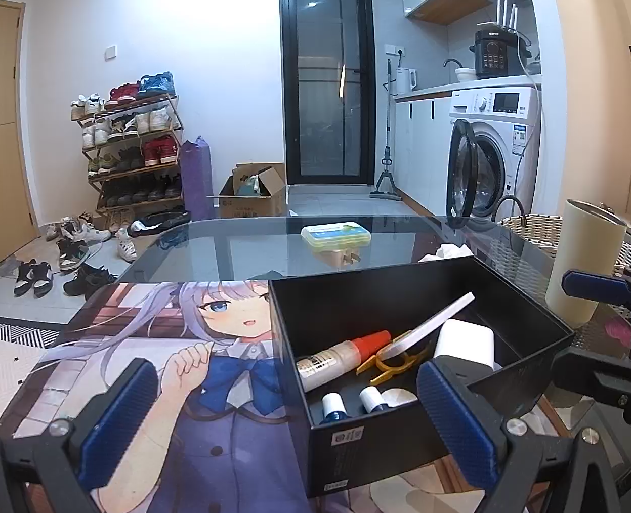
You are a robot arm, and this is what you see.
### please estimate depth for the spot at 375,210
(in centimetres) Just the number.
227.4

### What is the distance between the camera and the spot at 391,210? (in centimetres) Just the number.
229.4

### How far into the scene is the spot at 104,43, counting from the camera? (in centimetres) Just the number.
144.9

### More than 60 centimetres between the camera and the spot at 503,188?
Yes

